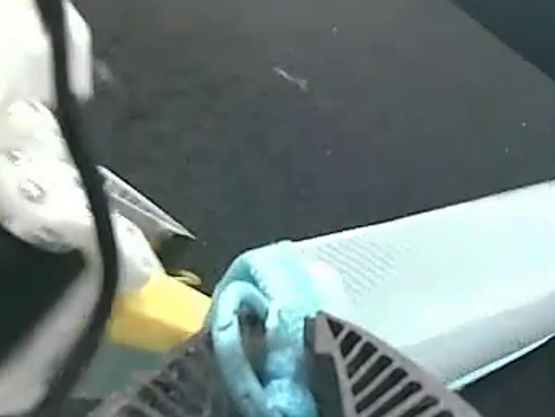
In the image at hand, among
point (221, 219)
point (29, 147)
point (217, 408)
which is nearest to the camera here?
point (217, 408)

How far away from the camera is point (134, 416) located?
10.0 centimetres

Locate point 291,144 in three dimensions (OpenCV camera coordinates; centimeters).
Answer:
(0.7, -3.2, 36.6)

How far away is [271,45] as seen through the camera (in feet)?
1.389

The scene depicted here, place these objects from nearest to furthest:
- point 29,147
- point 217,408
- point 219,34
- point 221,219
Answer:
point 217,408, point 29,147, point 221,219, point 219,34

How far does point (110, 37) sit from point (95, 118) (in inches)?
2.58

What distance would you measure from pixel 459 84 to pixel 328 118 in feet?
0.331

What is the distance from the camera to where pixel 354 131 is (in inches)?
15.05

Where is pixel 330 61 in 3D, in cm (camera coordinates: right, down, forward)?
(3.1, -8.6, 42.5)

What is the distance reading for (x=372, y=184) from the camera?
1.166 feet

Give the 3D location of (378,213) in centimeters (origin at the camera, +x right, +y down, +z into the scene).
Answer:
(4.8, 0.2, 34.2)

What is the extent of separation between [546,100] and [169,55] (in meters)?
0.230

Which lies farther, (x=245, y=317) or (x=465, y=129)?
(x=465, y=129)

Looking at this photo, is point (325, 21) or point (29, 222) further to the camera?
point (325, 21)

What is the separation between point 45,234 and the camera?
0.136 metres

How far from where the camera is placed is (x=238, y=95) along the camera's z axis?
38.4 cm

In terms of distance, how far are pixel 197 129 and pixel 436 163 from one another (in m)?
0.125

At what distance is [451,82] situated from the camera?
0.436 m

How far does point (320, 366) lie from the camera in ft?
0.380

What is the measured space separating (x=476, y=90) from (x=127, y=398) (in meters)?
0.375

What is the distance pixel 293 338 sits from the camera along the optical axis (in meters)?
0.126

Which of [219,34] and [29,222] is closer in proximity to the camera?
[29,222]

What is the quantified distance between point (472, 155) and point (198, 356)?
0.304 meters
